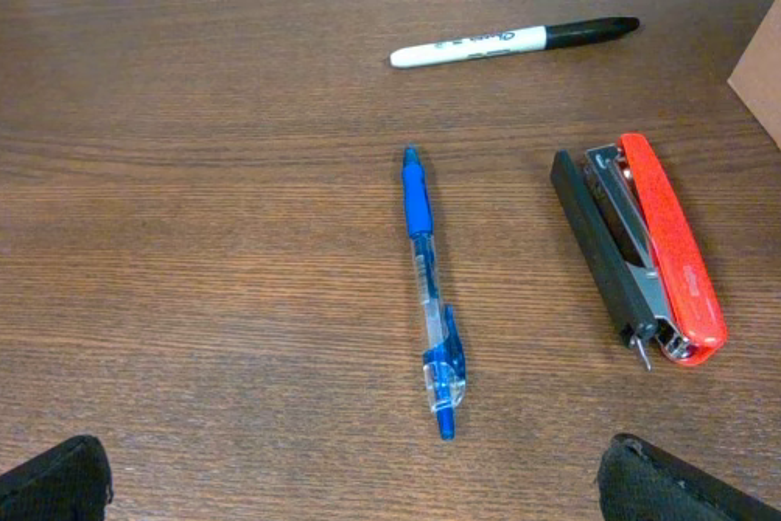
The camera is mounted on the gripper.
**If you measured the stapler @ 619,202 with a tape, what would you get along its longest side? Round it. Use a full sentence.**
The real-world length of the stapler @ 619,202 comes to approximately 10 cm.

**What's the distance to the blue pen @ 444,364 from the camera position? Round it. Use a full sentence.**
The distance between the lens and the blue pen @ 444,364 is 19 cm.

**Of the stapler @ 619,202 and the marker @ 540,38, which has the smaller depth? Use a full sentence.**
In this photo, of the stapler @ 619,202 and the marker @ 540,38, the one closer to the camera is the stapler.

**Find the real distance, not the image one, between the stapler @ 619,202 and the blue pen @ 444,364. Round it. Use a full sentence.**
The vector from the stapler @ 619,202 to the blue pen @ 444,364 has a length of 10 cm.

